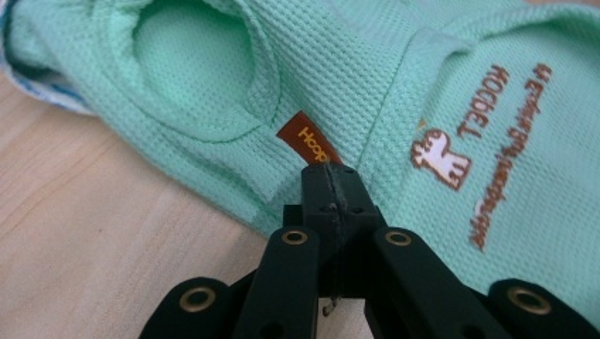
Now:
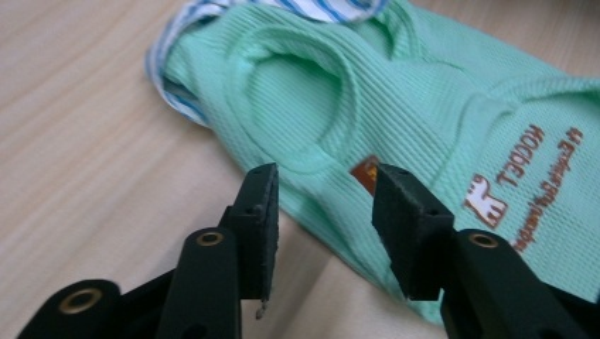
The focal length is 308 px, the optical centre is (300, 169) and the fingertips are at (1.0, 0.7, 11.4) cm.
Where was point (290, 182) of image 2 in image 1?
[204, 156]
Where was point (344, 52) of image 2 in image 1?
out of view
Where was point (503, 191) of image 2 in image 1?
[465, 145]
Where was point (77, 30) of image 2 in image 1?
out of view
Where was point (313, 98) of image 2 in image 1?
[226, 48]
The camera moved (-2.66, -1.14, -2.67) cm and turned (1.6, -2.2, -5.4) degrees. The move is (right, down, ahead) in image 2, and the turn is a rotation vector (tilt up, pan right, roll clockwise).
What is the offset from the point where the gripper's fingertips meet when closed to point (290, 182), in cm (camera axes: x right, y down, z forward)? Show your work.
In image 1: (204, 156)
Lens distortion: small
Corrected for the turn = (204, 156) rotated by (-1.6, 2.2, 5.4) degrees = (218, 156)
Shift in x = 218 - 290 = -72 px
Pixels from centre = 218 - 300 = -82 px
Depth = (focal length · move right - pixels from centre · move ahead) / shift = (308 · (-2.66) - (-82) · (-2.67)) / (-72) = (-819.28 - 218.94) / (-72) = -1038.22 / (-72) = 14.4 cm
Right of the camera = (x - centre x) · depth / focal length = (290 - 300) · 14.4 / 308 = -0.5 cm
Down from the camera = (y - centre y) · depth / focal length = (182 - 169) · 14.4 / 308 = 0.6 cm
From the fingertips = (right, down, depth) - fingertips = (-0.5, 0.6, 14.4) - (1.0, 0.7, 11.4) = (-1.5, -0.1, 3.0) cm
If I closed now, would that point be between the fingertips? no
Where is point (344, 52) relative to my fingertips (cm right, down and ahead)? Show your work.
In image 1: out of view, so can't triangulate
Estimated depth ≈ 15.1 cm
Right of the camera = (x - centre x) · depth / focal length = (344 - 300) · 15.1 / 308 = 2.2 cm
Down from the camera = (y - centre y) · depth / focal length = (52 - 169) · 15.1 / 308 = -5.7 cm
From the fingertips = (right, down, depth) - fingertips = (2.2, -5.7, 15.1) - (1.0, 0.7, 11.4) = (1.2, -6.4, 3.7) cm
If I closed now, would that point be between the fingertips? no
